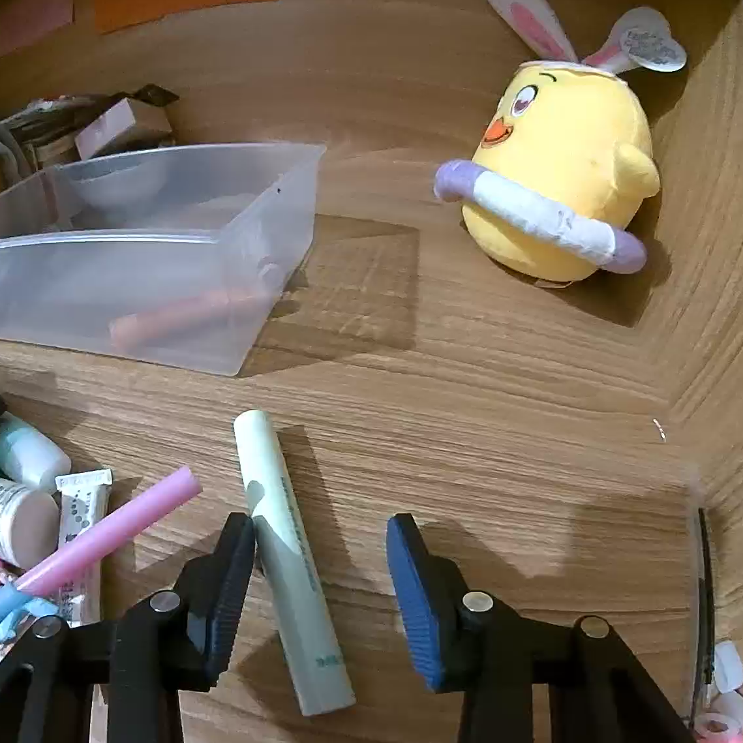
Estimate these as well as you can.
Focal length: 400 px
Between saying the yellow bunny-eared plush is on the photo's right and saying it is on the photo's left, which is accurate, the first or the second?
the first
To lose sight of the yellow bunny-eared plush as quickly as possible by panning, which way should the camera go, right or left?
left
